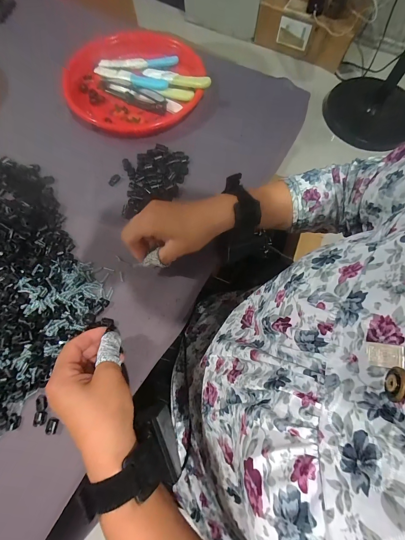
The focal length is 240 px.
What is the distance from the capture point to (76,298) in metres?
0.33

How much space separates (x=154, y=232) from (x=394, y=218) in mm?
234

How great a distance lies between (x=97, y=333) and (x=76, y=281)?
0.09 m

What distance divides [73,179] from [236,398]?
415mm

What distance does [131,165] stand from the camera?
0.42m

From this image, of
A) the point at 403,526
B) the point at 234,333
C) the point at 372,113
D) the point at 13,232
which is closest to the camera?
the point at 403,526

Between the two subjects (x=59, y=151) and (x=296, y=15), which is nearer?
(x=59, y=151)

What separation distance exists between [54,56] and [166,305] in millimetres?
752

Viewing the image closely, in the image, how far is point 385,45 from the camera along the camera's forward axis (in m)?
1.34

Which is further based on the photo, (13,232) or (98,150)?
(98,150)

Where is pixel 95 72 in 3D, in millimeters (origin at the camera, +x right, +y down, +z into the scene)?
(-218, -402, 499)

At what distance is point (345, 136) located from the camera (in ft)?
3.79

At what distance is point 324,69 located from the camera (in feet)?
4.56

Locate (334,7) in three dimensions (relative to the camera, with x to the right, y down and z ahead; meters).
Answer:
(0.729, -1.451, 1.353)

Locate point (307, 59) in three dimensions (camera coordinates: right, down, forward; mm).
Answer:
(572, -1142, 1329)

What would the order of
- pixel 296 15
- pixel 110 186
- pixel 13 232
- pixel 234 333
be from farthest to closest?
pixel 296 15 → pixel 110 186 → pixel 13 232 → pixel 234 333

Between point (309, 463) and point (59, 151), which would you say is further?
point (59, 151)

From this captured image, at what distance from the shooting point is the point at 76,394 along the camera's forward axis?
219 mm

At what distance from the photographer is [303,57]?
1346 mm

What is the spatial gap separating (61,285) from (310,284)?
1.008 feet

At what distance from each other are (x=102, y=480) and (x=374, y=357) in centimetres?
22.6

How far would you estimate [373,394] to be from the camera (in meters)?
0.15

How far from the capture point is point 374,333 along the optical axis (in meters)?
0.17
